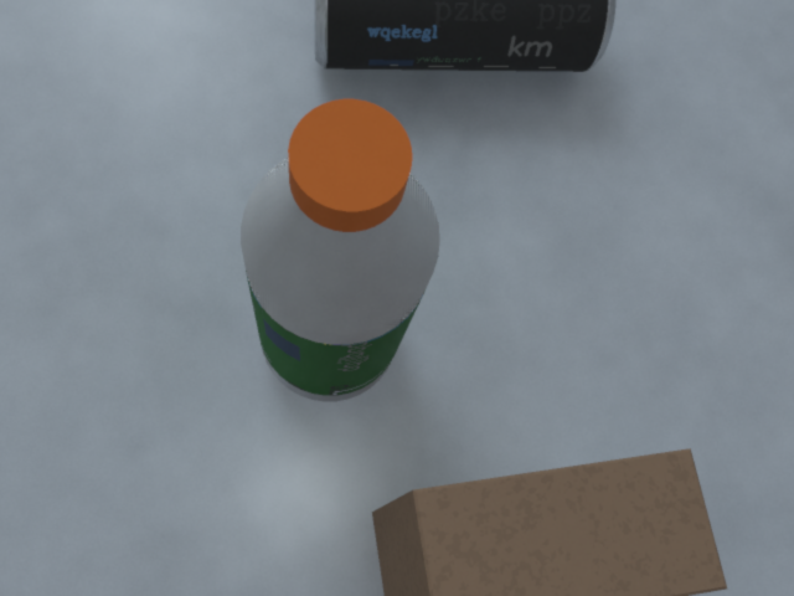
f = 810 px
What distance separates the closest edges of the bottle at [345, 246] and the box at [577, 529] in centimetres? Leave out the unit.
4.8
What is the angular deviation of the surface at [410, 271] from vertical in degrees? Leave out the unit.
27
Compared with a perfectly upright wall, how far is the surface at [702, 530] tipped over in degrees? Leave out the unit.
89
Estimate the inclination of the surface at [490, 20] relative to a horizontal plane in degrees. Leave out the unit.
44
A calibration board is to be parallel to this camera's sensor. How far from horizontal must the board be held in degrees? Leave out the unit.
18
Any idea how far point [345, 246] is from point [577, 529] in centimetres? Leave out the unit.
9.5
